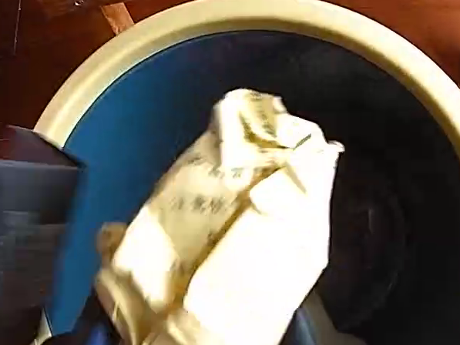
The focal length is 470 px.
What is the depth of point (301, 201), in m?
0.103
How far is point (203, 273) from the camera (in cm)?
9.5
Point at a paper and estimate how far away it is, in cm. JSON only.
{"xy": [202, 283], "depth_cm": 9.5}
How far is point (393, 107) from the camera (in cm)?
21.3
